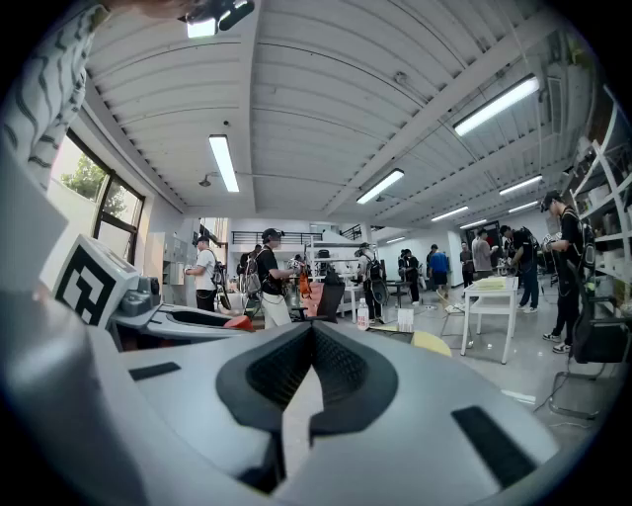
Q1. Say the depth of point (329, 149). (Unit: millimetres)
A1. 1991 mm

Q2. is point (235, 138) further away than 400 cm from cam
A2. no

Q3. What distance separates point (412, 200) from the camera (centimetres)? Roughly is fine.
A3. 353 cm

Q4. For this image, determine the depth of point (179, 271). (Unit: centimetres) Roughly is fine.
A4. 226 cm

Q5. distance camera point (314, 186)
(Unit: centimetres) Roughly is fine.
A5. 297 cm

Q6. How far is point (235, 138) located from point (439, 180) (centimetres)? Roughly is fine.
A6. 398 cm

